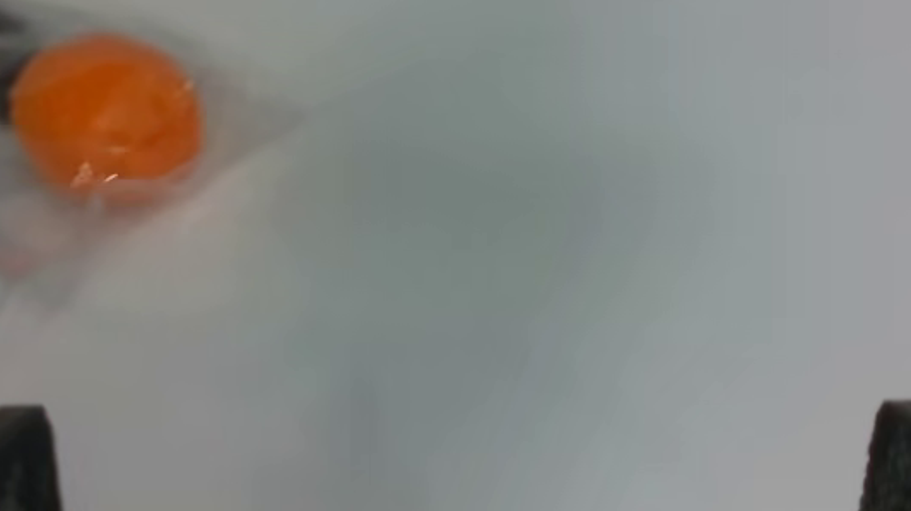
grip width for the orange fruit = 7.5 cm
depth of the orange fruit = 43.0 cm
